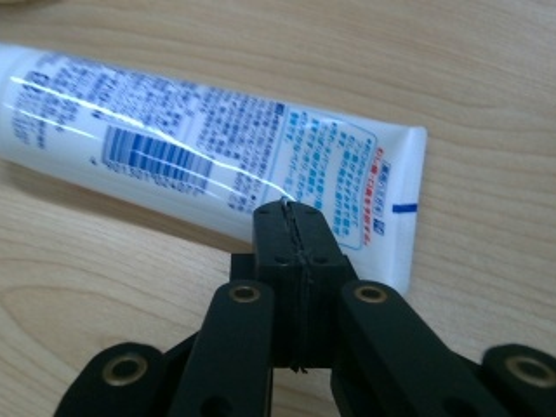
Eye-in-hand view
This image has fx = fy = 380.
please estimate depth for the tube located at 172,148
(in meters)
It's about 0.117 m away.

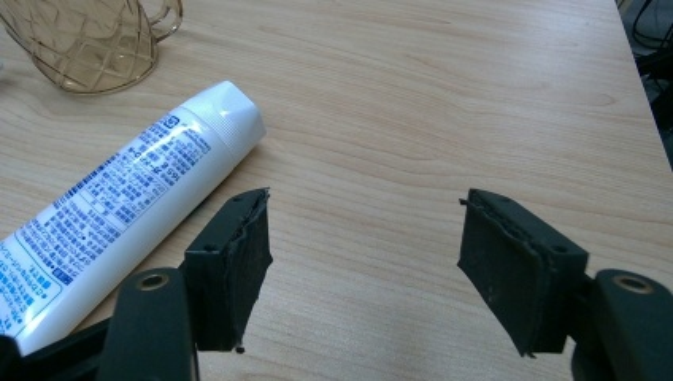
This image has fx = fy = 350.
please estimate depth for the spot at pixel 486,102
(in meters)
It's about 0.219 m away.

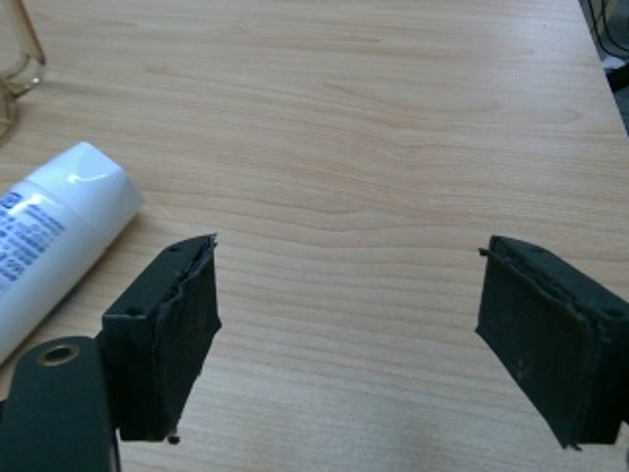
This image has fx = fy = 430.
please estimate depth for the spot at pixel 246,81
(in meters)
It's about 0.256 m away.

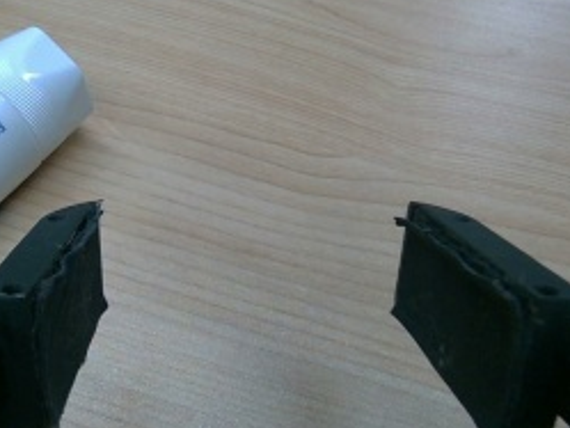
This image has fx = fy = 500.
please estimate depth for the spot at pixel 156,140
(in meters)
It's about 0.176 m away.

